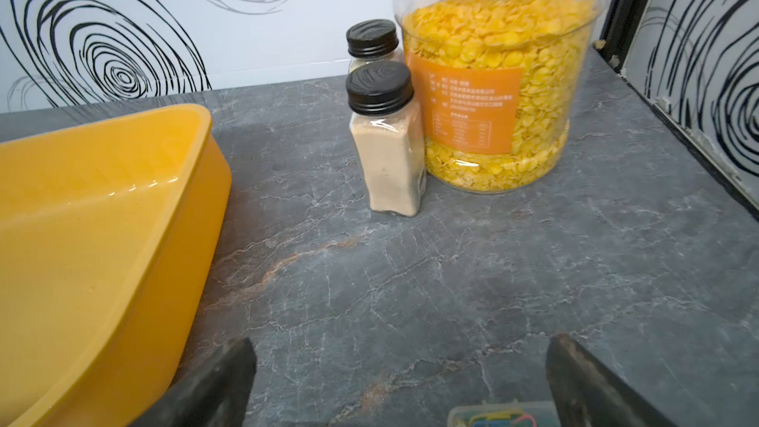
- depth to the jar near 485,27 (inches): 7
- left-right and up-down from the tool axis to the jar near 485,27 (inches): right 2; up 3
